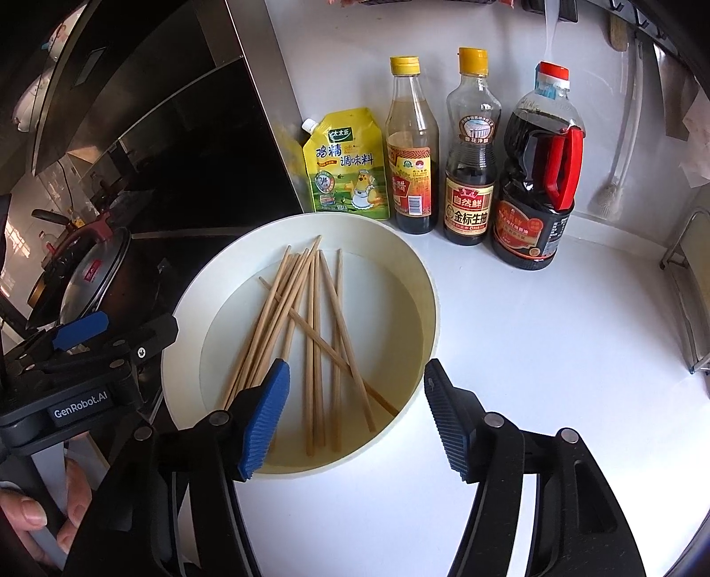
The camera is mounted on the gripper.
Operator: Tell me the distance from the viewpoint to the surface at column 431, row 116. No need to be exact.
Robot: approximately 25 cm
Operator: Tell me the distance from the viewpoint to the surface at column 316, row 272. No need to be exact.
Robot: approximately 33 cm
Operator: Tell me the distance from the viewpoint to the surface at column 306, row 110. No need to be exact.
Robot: approximately 33 cm
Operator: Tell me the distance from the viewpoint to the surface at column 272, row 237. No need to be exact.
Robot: approximately 33 cm
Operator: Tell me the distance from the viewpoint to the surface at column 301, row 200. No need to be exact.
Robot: approximately 39 cm
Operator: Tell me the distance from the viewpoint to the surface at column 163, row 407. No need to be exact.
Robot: approximately 29 cm
